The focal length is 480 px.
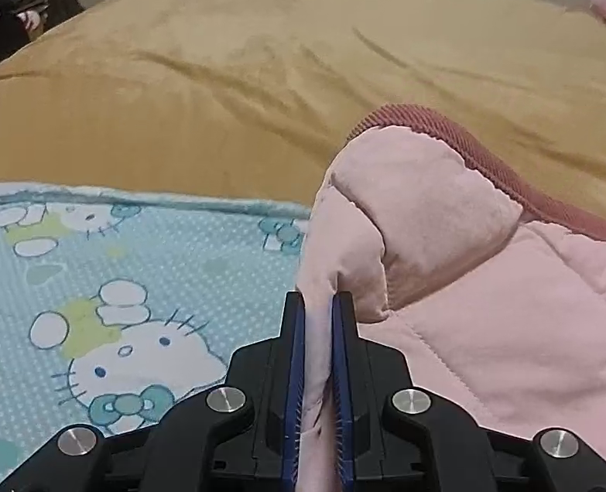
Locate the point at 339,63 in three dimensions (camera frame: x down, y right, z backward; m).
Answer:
(-0.254, 0.050, -0.630)

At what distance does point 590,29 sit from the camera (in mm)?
985

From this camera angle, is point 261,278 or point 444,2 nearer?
point 261,278

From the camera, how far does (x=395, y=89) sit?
1.868 ft

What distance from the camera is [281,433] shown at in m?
0.074

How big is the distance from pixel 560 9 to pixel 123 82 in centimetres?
123.0

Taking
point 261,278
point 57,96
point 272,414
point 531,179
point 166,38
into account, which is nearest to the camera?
point 272,414

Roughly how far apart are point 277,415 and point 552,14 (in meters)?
1.342

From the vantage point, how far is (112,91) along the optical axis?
53.2 centimetres

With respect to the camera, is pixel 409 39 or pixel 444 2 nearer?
pixel 409 39

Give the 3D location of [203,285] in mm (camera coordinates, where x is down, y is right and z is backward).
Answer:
(28, -67, -317)

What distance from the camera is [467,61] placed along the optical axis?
681 mm

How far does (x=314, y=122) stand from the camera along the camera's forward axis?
1.601 feet

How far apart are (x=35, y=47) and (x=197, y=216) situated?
57.8cm

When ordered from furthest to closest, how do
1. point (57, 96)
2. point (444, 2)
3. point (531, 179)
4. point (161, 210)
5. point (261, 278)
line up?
point (444, 2), point (57, 96), point (531, 179), point (161, 210), point (261, 278)

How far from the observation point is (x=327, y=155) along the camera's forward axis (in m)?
0.441

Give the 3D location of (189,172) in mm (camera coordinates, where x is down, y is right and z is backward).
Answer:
(-64, -102, -412)

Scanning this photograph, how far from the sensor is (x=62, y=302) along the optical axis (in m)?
0.293

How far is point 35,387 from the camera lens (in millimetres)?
242

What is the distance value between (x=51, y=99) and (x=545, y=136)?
23.81 inches

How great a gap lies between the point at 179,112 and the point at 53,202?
18.7 cm

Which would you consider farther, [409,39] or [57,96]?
[409,39]

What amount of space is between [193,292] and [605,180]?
1.399ft
